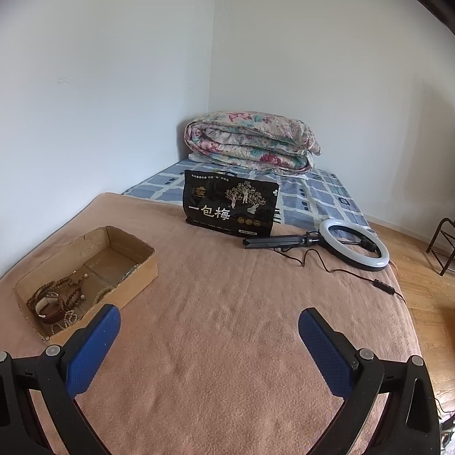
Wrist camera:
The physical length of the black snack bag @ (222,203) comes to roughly 24 centimetres.
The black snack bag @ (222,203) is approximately 15 centimetres in width.
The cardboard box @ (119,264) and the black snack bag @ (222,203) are 28 centimetres apart.
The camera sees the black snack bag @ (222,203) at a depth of 53 centimetres.
